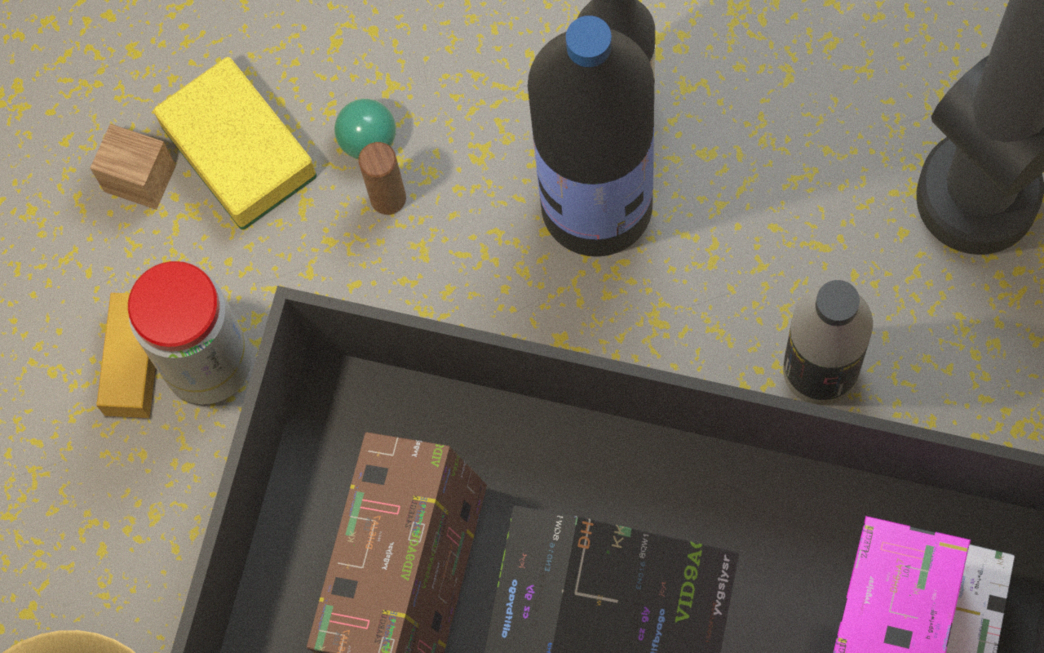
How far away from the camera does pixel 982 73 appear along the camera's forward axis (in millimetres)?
1648

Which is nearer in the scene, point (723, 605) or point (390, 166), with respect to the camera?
point (723, 605)

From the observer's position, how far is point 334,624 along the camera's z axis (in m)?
1.67

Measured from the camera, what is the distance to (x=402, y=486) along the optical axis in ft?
5.54

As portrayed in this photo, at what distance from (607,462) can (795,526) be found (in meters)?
0.15

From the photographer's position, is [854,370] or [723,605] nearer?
[723,605]

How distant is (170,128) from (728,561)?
1.901 feet

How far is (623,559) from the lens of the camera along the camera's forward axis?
1.53 m

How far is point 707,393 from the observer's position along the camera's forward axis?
1.69 m

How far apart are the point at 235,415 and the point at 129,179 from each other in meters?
0.20

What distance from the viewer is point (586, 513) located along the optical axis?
5.837 feet

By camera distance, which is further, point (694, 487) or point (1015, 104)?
point (694, 487)

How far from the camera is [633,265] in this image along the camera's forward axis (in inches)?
72.49

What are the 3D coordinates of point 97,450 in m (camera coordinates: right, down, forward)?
(-0.326, 0.095, 1.816)

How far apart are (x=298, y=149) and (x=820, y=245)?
413mm

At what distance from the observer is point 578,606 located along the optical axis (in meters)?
1.50

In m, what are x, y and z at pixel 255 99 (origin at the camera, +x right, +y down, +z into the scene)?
(-0.209, -0.178, 1.860)

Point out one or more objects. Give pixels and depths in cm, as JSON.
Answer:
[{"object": "ball", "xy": [364, 126], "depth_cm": 183.6}, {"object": "bottle", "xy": [593, 137], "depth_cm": 162.0}]
